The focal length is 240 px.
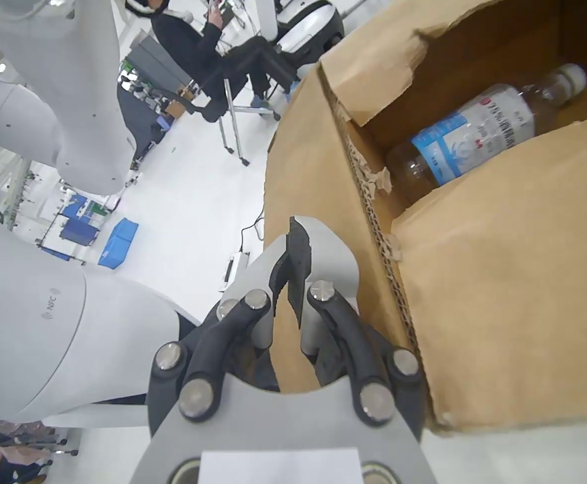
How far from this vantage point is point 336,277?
0.313 ft

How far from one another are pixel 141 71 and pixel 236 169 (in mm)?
2883

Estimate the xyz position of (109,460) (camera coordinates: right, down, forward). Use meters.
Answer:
(-1.410, 1.675, 1.685)

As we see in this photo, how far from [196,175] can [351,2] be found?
7.547 ft

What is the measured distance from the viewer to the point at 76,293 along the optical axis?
30.5 centimetres

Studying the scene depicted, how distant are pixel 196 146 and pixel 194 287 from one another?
7.163ft

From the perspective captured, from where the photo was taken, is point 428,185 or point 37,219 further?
point 37,219

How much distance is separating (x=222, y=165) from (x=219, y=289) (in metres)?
1.372

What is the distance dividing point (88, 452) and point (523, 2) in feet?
10.615

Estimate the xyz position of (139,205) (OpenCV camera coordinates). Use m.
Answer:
(-2.485, -0.581, 3.748)

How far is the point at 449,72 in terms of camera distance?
0.219m

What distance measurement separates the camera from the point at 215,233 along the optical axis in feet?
6.445

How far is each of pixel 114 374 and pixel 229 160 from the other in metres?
2.312

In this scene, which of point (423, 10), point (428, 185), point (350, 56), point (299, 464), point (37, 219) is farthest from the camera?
point (37, 219)

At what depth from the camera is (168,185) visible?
3250 millimetres

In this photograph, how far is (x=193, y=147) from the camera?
3.255 meters

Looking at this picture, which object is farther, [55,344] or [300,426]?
[55,344]

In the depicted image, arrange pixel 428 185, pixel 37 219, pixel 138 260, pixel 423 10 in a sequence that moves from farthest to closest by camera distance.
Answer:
1. pixel 37 219
2. pixel 138 260
3. pixel 428 185
4. pixel 423 10

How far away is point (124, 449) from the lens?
64.98 inches

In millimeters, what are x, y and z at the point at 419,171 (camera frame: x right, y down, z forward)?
(123, -69, 230)

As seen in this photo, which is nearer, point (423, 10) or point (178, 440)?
point (178, 440)

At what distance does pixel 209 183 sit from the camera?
244.7 cm

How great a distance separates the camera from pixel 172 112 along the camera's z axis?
4.281 m
